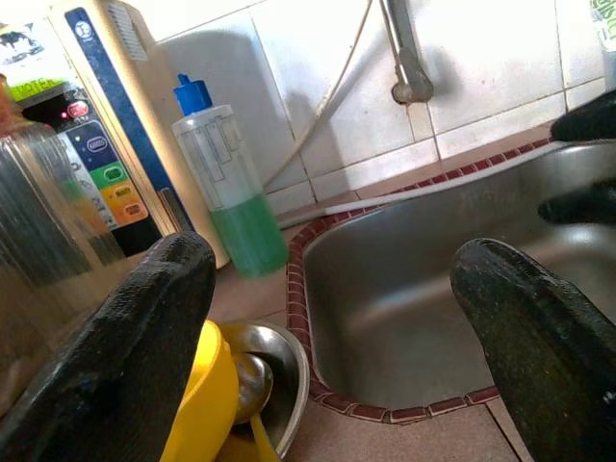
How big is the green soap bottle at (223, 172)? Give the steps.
Actual span ~ 20.6 cm
Edge pixels: (183, 74), (265, 273)
Span in pixels = sqrt((265 - 183)**2 + (273 - 74)**2) = 215 px
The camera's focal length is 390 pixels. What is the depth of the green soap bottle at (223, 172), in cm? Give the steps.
Distance from the camera = focal length * actual span / span in pixels = 390 * 20.6 / 215 = 37.4 cm
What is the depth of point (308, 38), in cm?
49.9
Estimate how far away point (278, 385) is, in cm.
22.7
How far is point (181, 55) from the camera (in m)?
0.500
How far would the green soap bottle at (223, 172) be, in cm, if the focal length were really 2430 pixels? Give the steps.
Distance from the camera = focal length * actual span / span in pixels = 2430 * 20.6 / 215 = 232.8 cm
